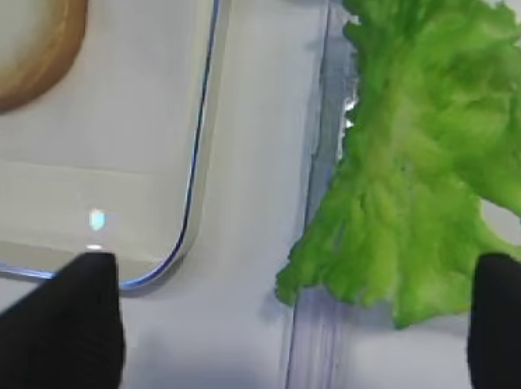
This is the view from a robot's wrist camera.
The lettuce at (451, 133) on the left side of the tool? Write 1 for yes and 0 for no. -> 0
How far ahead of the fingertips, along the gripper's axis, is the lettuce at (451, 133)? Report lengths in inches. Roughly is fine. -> 3
